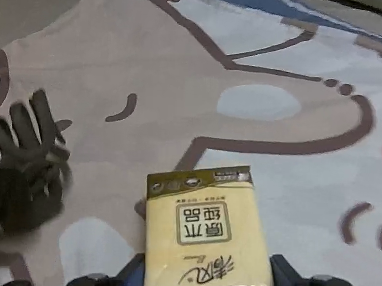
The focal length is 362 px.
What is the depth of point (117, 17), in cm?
35.0
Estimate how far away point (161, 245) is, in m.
0.13
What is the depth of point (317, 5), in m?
0.45
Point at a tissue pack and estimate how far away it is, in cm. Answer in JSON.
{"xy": [204, 244], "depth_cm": 13.1}
